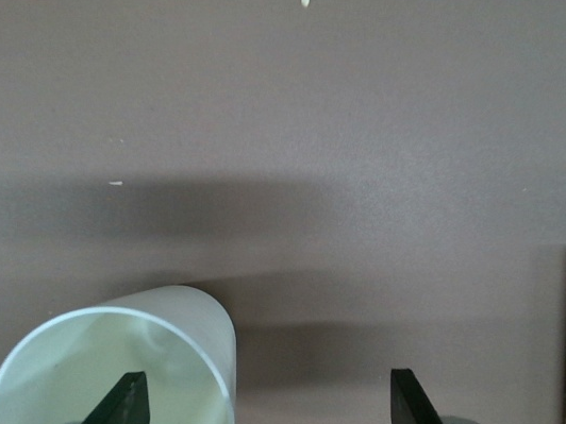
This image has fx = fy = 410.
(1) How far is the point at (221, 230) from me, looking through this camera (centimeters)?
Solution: 20.1 cm.
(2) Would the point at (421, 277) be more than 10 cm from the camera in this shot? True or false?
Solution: True.
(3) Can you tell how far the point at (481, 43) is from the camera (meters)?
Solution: 0.197 m.
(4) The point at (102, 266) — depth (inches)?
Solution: 8.0 in.
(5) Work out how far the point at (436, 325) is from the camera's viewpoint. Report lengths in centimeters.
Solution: 20.1 cm.
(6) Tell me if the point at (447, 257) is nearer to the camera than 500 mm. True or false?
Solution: True.
